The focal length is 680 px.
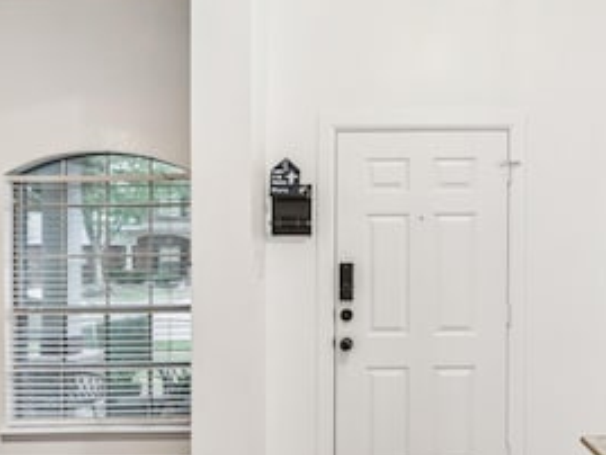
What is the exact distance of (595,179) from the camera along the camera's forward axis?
11.0ft

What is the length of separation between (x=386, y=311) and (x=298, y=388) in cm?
60

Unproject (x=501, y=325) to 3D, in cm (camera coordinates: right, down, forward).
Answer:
(104, 51, 343)

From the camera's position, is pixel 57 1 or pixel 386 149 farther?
pixel 57 1

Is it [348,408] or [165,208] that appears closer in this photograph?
[348,408]

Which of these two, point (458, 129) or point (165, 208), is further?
point (165, 208)

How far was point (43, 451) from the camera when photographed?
15.2 ft

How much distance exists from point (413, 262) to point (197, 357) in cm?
117

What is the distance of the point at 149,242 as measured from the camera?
4631 millimetres

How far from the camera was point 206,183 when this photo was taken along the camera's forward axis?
3.36 m

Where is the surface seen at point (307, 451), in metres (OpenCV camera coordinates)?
(0.04, 1.17, 3.54)

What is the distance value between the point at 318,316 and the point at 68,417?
2053 millimetres

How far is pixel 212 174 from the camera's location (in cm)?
335

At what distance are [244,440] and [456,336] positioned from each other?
3.84 feet

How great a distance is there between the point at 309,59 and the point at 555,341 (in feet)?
6.38

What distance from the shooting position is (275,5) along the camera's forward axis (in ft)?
11.9

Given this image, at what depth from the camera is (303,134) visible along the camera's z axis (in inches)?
142

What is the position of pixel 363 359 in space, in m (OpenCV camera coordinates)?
(0.33, 0.69, 3.53)

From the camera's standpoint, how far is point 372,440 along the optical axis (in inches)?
138

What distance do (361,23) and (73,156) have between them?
2197 mm

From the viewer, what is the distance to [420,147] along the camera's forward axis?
3.50m
